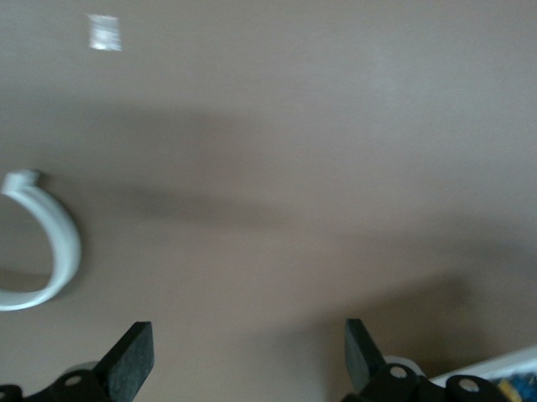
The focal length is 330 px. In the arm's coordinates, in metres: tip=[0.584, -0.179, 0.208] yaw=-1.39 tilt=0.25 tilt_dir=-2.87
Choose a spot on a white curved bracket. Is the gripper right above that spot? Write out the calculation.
White curved bracket: pixel (19, 188)
Going straight down, the gripper lands at: (257, 199)
Offset right in the picture ≈ -0.241 m
Offset up in the picture ≈ 0.025 m
Picture right, in the arm's axes = (cos(yaw), sin(yaw)) = (cos(-1.39), sin(-1.39)) = (0.180, -0.984)
Picture up, in the arm's axes = (-sin(yaw), cos(yaw)) = (0.984, 0.180)
Move = offset right · picture right + offset up · picture up = -0.241 · (0.180, -0.984) + 0.025 · (0.984, 0.180) = (-0.019, 0.242) m
New position = tip + move = (0.584, -0.179) + (-0.019, 0.242) = (0.565, 0.063) m
Distance to move = √((-0.019)² + 0.242²) = 0.243 m
Lined up (within 0.02 m)? 0.243 ≥ 0.02, so no
